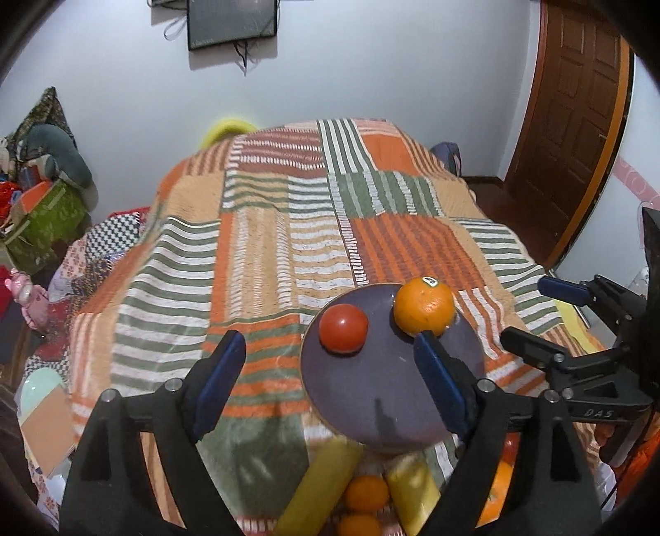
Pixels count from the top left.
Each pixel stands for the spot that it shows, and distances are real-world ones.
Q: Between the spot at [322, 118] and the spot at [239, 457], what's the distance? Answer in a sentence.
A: The spot at [239, 457] lies at a distance from the spot at [322, 118] of about 137 cm.
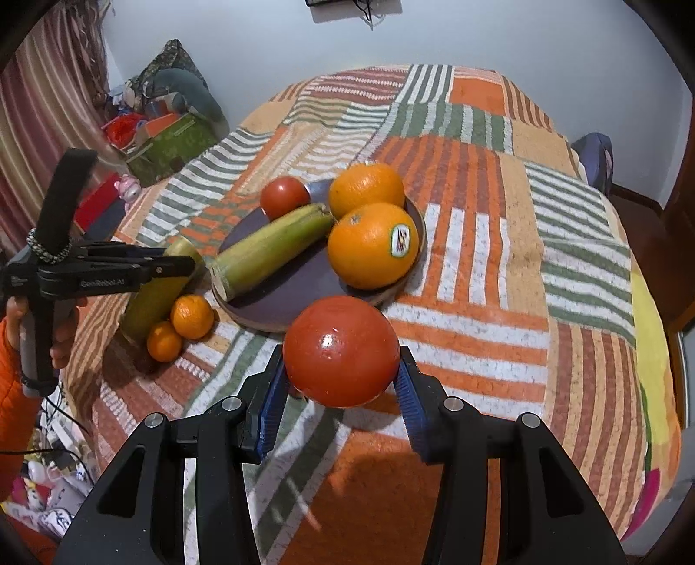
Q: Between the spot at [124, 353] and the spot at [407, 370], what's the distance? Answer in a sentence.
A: The spot at [407, 370] lies at a distance from the spot at [124, 353] of about 26 cm.
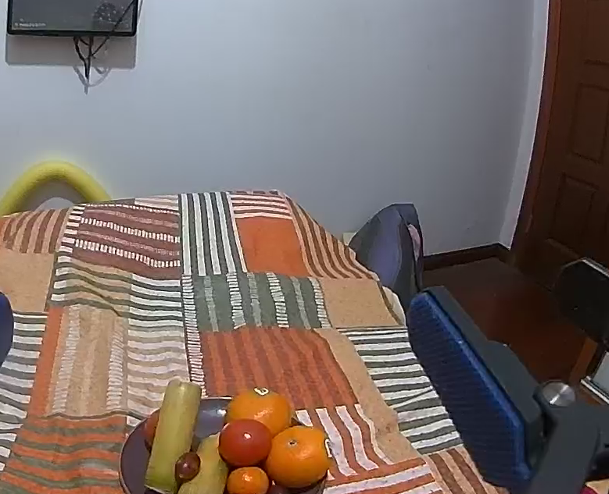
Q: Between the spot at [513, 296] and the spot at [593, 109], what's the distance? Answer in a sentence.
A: The spot at [593, 109] lies at a distance from the spot at [513, 296] of about 91 cm.
